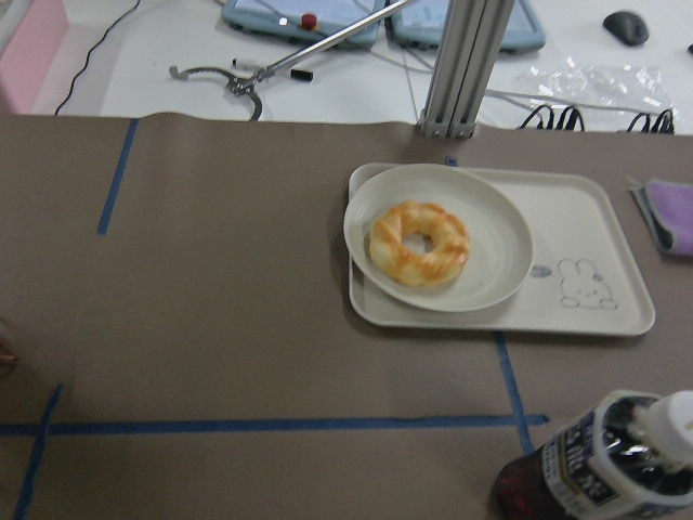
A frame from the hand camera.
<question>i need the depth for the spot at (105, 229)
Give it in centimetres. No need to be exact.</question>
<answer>54 cm.</answer>
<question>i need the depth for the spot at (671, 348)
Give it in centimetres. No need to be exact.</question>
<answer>51 cm.</answer>
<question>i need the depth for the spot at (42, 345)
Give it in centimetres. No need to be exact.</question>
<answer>46 cm.</answer>
